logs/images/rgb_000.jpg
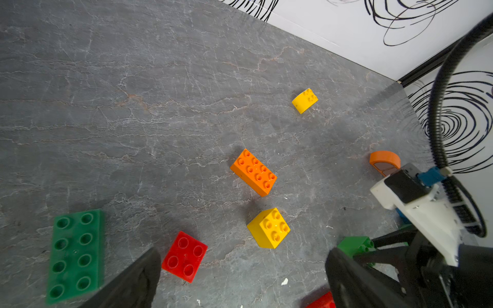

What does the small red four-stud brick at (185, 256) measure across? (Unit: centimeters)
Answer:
Around 3.1 centimetres.
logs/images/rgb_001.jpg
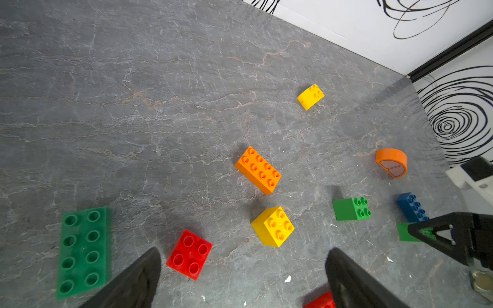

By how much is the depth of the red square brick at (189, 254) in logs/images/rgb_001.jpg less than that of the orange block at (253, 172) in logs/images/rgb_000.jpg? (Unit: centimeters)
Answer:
8.2 centimetres.
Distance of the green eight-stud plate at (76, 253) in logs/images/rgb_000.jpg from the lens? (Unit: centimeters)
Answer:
Around 14.5 centimetres.
